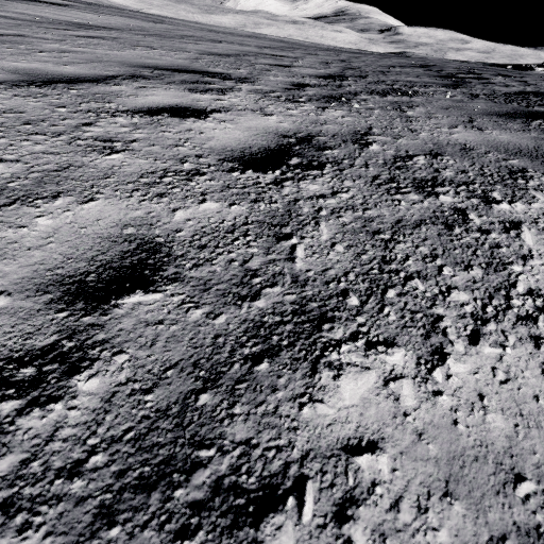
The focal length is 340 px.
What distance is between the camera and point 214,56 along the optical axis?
5.83 metres

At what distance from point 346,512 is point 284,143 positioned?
227 cm

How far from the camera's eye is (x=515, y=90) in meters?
5.57

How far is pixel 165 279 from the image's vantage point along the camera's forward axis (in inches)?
47.2

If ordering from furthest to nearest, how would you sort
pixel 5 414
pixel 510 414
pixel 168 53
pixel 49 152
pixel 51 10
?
pixel 51 10 > pixel 168 53 > pixel 49 152 > pixel 510 414 > pixel 5 414

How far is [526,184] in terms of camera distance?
6.80 feet

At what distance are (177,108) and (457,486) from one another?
297 cm

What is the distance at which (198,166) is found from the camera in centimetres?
197

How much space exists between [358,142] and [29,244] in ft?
7.31

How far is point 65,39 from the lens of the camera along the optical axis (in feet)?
17.1

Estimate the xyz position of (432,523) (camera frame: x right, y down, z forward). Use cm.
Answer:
(33, 51, 68)

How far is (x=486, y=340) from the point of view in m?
1.06

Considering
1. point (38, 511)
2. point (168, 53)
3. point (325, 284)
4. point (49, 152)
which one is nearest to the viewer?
point (38, 511)

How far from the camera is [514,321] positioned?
3.71ft

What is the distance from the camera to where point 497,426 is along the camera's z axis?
844 mm

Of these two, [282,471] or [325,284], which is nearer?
[282,471]

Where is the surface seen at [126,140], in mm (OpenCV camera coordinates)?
(-892, -808, 2133)

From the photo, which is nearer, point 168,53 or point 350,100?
point 350,100

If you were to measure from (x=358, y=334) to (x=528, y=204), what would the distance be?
1.51 meters

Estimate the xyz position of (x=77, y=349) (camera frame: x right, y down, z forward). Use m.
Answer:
(-0.53, 0.21, 0.94)

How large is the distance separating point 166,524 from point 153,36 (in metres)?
9.33

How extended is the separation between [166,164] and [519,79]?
913 cm

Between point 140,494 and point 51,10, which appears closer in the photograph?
point 140,494
